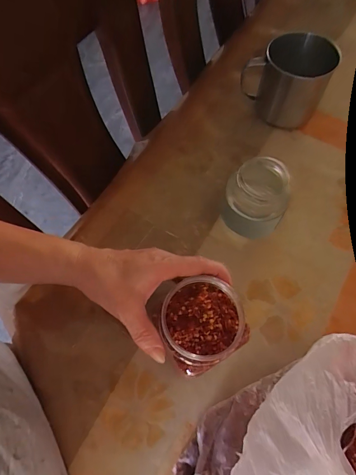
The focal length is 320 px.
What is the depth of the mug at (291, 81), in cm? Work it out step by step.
Endpoints: (311, 33), (265, 123)
Physical size ≈ 15.7 cm
Apparent size = sqrt((311 - 265)^2 + (123 - 33)^2) = 101 px
Distance = focal length * physical size / apparent size = 320 * 15.7 / 101 = 49.7 cm
